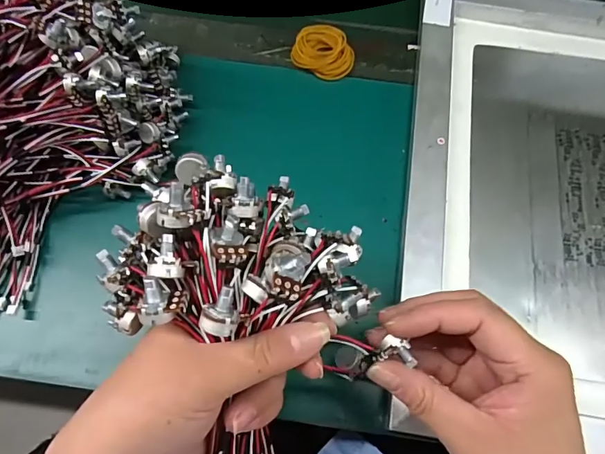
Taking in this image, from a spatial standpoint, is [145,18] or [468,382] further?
[145,18]

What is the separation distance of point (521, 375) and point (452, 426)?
0.040m

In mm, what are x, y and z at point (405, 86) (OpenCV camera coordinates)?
(97, -133, 397)

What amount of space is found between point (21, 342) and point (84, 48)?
0.220 metres

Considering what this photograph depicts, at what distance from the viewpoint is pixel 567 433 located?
0.189 meters

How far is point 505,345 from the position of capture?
7.71 inches

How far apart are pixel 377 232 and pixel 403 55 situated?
18.7 centimetres

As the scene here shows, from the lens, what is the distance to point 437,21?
40.2cm

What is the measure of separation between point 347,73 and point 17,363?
36.1 cm

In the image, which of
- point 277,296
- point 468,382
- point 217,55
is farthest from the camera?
point 217,55

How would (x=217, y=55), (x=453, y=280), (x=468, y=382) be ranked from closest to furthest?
(x=468, y=382) → (x=453, y=280) → (x=217, y=55)

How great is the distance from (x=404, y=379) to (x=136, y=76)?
0.285m

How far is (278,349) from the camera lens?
0.190m

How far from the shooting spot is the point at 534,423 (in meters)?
0.189

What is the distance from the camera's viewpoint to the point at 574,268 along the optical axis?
337mm

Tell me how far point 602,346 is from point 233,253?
293 mm

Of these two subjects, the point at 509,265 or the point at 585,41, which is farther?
the point at 585,41

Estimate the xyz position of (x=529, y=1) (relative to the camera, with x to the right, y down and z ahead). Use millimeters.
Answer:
(224, -222, 414)

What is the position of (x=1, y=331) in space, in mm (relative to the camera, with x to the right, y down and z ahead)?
(-224, 77, 313)

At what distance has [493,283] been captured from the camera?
33.2 centimetres

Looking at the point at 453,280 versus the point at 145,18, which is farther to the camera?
the point at 145,18

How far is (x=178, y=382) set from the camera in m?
0.174

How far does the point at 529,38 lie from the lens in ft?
1.365
